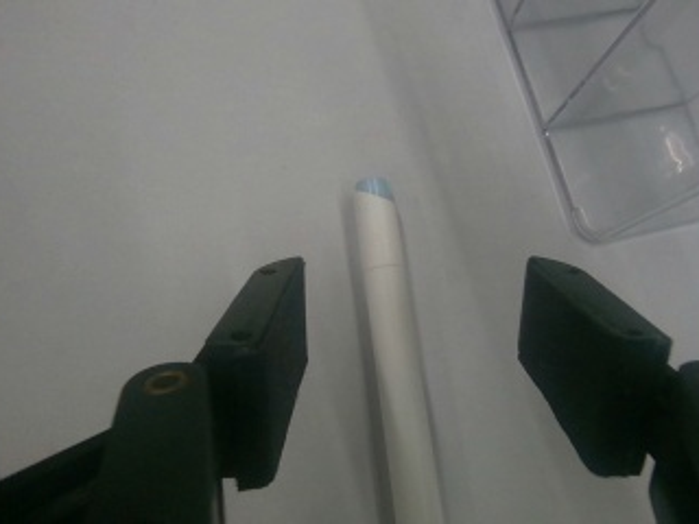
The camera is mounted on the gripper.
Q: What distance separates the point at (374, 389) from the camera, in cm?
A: About 14.1 centimetres
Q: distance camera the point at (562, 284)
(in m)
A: About 0.083 metres
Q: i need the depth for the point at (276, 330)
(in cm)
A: About 7.8 centimetres
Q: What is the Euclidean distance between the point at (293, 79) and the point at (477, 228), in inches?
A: About 3.2 inches
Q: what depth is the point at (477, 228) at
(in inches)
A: About 6.1 inches
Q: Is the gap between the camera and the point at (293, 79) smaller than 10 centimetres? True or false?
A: False
